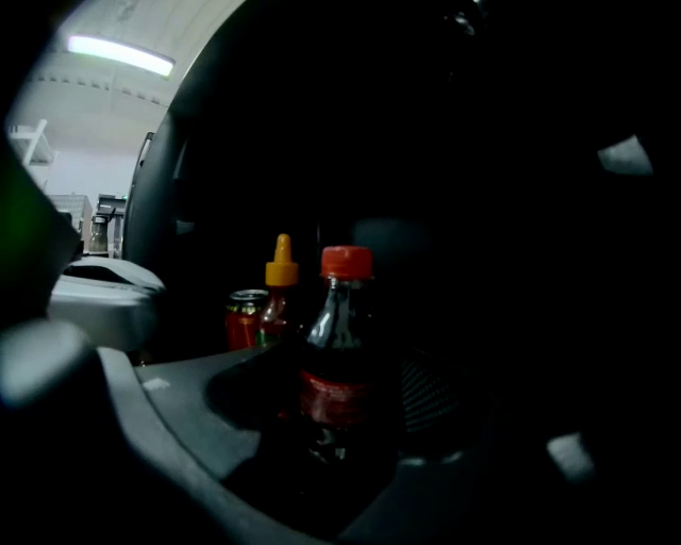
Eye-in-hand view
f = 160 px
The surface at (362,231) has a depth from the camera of 31.0 centimeters.
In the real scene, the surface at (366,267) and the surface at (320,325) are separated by 3.4 centimeters, point to point.
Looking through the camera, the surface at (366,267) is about 7.4 centimeters away.
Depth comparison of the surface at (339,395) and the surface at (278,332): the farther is the surface at (278,332).
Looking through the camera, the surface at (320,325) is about 7.1 centimeters away.
